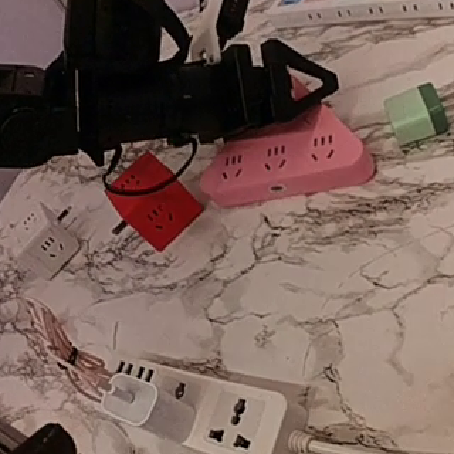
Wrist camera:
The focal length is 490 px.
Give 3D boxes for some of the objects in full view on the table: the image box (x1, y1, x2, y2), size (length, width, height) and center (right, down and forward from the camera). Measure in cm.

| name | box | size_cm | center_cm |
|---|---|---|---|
| green plug adapter | [384, 84, 450, 146] | [4.5, 3.7, 2.8] | [15.4, -8.9, 37.0] |

